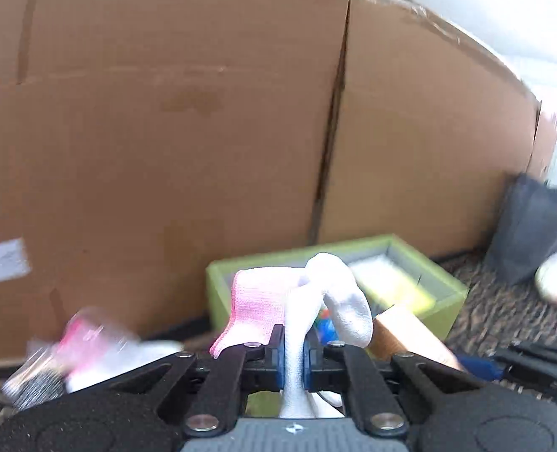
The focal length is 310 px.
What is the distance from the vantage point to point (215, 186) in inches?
12.87

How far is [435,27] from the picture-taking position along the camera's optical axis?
358mm

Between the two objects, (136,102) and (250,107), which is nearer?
(136,102)

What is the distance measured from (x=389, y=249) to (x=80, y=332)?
421 mm

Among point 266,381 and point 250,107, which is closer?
point 266,381

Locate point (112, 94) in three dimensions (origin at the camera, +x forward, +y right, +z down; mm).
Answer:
(238, -151, -122)

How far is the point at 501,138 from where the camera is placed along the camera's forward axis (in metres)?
0.526

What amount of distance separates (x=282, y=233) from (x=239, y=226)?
0.198ft

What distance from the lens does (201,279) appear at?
1.179ft

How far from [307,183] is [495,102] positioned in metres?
0.446

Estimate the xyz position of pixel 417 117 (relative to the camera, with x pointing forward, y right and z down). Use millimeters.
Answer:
(407, 199, -163)

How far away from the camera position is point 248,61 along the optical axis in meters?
0.287

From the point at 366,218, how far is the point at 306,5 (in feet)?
0.987

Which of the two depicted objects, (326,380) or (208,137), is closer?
(326,380)

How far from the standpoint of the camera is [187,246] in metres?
0.336

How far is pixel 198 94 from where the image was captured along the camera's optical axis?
0.278m

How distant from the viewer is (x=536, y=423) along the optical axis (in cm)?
4.0

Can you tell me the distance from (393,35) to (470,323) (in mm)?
433

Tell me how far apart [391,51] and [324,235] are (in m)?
0.268

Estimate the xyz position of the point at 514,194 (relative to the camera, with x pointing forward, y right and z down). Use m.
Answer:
(0.528, 0.498, -0.081)

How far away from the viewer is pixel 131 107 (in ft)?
0.828

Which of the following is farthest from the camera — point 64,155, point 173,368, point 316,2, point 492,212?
point 492,212

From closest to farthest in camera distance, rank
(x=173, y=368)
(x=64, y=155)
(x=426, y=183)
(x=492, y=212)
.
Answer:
(x=173, y=368) → (x=64, y=155) → (x=426, y=183) → (x=492, y=212)
